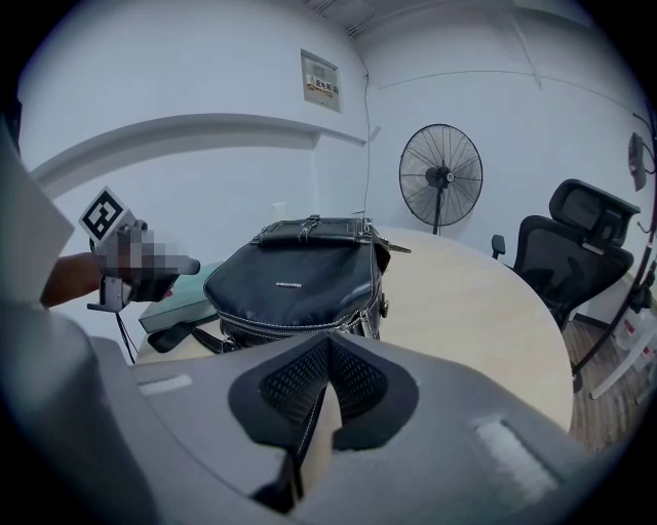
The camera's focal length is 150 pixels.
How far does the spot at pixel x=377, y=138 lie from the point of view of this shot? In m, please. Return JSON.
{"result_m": 1.3}

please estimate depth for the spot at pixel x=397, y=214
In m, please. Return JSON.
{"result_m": 1.5}

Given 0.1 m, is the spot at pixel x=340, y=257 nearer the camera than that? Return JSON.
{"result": false}

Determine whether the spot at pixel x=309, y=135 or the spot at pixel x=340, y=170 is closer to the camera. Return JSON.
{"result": "spot at pixel x=309, y=135"}

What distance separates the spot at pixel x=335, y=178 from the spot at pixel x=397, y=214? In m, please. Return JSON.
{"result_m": 0.7}

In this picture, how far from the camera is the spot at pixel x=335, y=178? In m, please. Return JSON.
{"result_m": 1.4}

